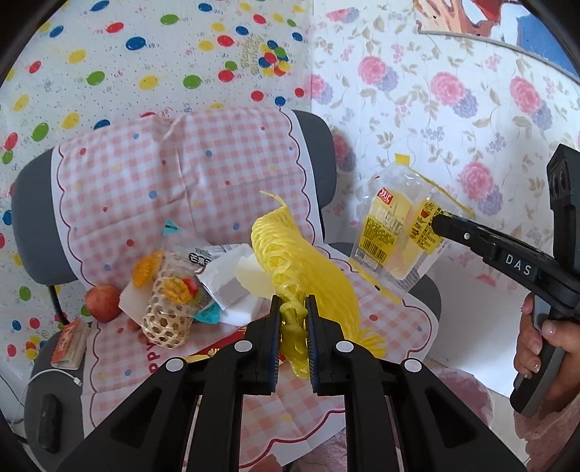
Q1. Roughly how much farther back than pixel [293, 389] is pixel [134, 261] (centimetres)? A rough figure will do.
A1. Roughly 12 cm.

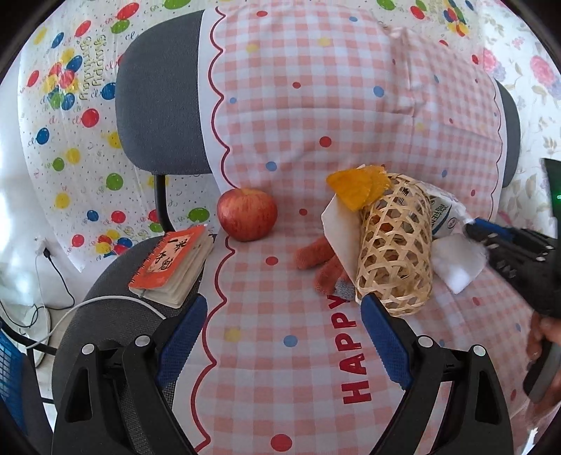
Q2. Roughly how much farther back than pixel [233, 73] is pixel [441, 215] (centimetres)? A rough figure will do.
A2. Roughly 3 cm.

